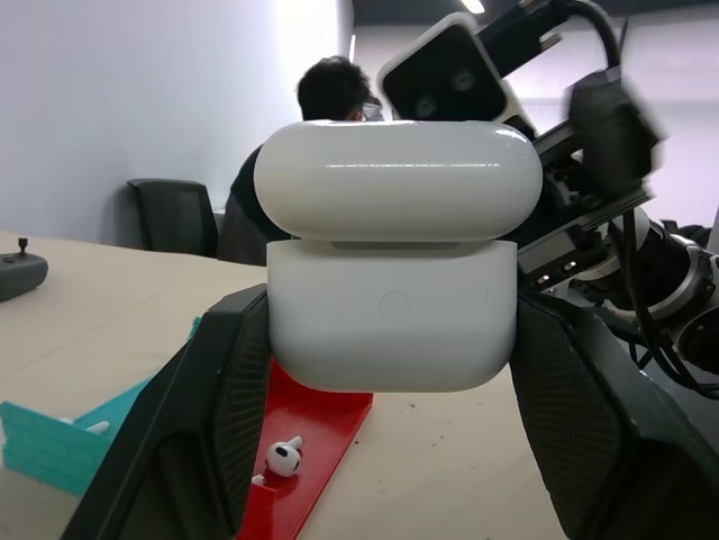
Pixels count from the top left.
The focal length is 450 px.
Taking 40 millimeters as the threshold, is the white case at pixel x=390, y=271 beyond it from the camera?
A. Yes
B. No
A.

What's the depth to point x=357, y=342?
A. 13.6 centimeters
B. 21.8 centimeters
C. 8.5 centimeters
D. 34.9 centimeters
C.

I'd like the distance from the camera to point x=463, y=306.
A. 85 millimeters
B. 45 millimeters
A.

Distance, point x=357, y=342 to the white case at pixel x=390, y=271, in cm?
1.5 centimeters

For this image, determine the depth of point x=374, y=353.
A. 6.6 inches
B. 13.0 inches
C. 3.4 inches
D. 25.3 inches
C.

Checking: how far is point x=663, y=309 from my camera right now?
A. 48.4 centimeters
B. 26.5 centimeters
B.

